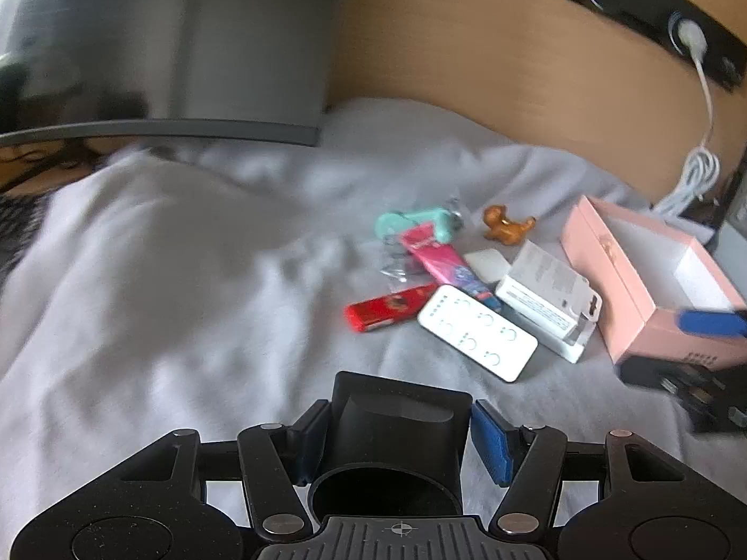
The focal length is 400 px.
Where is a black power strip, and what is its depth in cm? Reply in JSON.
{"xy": [664, 19], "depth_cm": 30.4}
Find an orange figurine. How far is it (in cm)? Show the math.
Location: (507, 223)
Opposite edges: (482, 217), (527, 234)
Size in pixels = √((527 − 482)² + (234 − 217)²) = 48 px
Physical size ≈ 5.2 cm
Distance from the camera = focal length × physical size / size in pixels = 400 × 5.2 / 48 = 43.3 cm
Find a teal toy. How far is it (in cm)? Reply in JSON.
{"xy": [417, 222], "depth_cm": 34.7}
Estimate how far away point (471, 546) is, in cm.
5.5
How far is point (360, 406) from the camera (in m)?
0.118
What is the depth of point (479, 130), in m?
0.428
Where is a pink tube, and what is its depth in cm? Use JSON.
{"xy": [441, 262], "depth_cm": 31.9}
